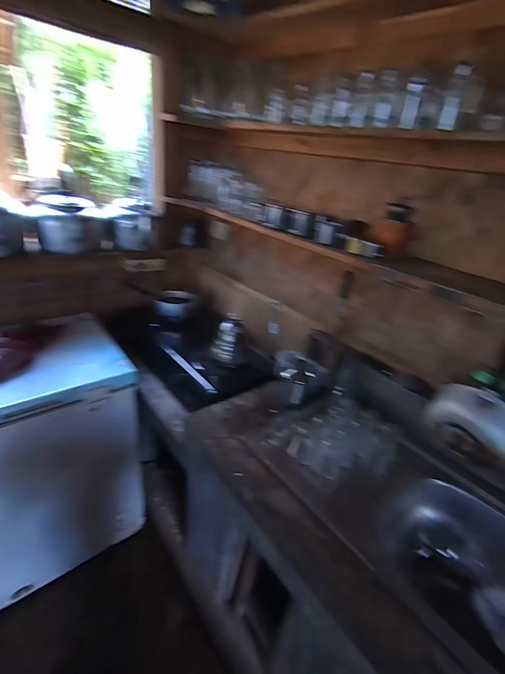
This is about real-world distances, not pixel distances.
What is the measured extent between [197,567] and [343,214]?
128.0 cm

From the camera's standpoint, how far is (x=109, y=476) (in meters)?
1.137

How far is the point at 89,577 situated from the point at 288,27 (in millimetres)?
2104

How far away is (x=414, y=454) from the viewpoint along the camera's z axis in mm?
817

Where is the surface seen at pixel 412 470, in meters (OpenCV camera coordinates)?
(0.399, 0.330, 0.795)

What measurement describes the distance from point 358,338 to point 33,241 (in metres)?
1.235

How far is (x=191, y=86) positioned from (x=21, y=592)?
6.276 feet

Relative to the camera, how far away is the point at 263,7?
100.6cm

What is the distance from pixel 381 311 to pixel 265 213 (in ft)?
1.671

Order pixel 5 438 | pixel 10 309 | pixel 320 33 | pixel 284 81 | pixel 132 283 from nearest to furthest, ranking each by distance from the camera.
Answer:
pixel 5 438 → pixel 320 33 → pixel 284 81 → pixel 10 309 → pixel 132 283

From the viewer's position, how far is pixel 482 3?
0.775 m

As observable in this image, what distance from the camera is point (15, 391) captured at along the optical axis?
897mm

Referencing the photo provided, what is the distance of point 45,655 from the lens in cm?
104.5

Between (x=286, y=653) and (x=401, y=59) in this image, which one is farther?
(x=401, y=59)

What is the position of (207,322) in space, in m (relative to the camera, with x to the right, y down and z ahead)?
(-0.247, -0.080, 1.759)

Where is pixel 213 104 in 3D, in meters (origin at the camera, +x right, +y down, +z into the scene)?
(-0.148, -0.895, 1.229)

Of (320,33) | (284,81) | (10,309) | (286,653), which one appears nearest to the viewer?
(286,653)

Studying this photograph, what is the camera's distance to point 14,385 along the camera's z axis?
925 millimetres

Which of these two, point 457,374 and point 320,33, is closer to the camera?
point 457,374

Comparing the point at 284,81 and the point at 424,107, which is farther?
the point at 284,81

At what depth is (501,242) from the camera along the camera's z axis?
768 millimetres

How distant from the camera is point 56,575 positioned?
1186 millimetres

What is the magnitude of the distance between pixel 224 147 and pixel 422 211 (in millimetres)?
847
